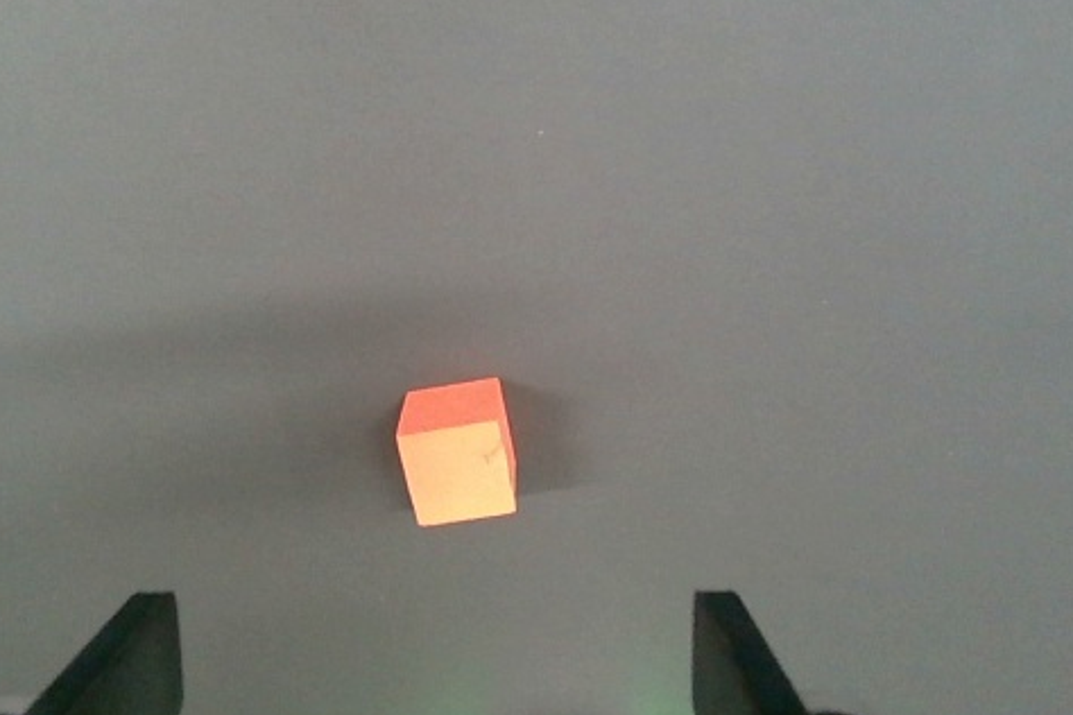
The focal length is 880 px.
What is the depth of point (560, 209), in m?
0.52
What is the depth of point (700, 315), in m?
0.53
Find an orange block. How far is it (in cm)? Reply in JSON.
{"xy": [453, 435], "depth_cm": 50.5}
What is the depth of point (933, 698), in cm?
62.6
